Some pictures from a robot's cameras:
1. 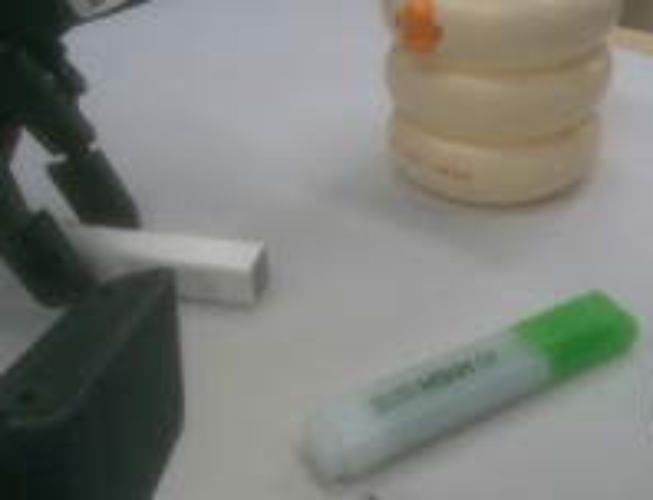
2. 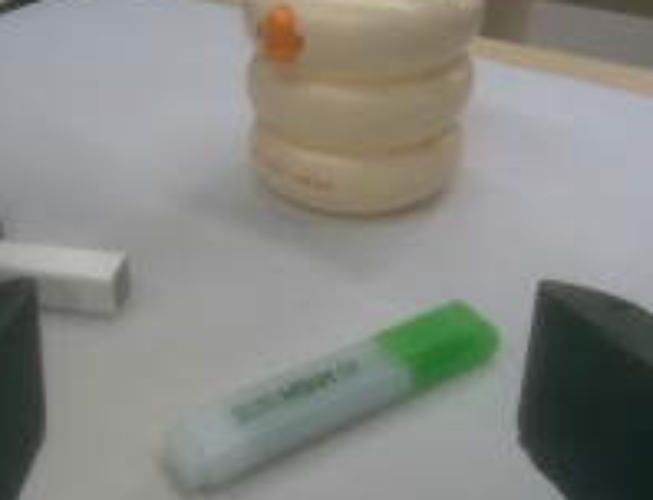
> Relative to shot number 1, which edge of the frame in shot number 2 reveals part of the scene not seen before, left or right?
right
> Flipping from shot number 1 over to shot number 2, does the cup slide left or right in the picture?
left
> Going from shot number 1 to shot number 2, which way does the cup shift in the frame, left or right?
left
